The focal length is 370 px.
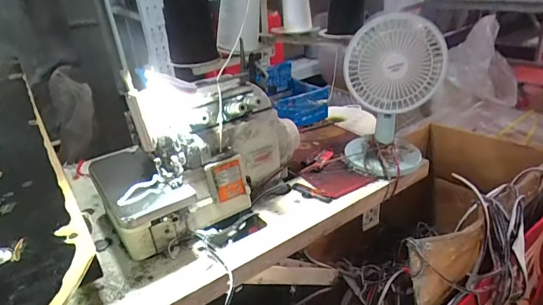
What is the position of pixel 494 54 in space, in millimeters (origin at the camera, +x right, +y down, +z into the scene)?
(1068, -467, 1791)

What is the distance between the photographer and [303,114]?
0.969 meters

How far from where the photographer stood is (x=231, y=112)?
0.612 metres

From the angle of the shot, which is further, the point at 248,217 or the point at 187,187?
the point at 248,217

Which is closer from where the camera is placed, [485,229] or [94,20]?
[485,229]

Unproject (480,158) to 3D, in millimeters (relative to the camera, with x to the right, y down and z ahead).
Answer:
(645, 17, 1156)

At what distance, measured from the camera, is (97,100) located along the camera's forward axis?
5.417ft

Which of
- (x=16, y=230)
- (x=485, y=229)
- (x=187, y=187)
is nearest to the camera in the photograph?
(x=16, y=230)

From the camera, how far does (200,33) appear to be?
33.78 inches

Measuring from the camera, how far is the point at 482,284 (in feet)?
2.640

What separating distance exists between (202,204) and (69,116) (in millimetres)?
1187

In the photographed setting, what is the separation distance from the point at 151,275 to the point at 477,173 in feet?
3.399

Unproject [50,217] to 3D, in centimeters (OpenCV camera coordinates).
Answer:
(-30.5, 9.0, 51.8)

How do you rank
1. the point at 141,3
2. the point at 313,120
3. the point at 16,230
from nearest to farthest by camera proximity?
the point at 16,230 → the point at 313,120 → the point at 141,3

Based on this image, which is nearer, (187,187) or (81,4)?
(187,187)

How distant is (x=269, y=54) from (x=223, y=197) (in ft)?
1.737

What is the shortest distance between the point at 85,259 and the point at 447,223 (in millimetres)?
1260

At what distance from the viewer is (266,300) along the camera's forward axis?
3.267 feet

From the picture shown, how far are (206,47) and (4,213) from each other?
1.724 feet

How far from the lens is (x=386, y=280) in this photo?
31.57 inches

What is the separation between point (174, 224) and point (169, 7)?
0.523 metres

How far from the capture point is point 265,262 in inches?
23.18

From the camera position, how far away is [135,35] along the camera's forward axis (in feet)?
5.721
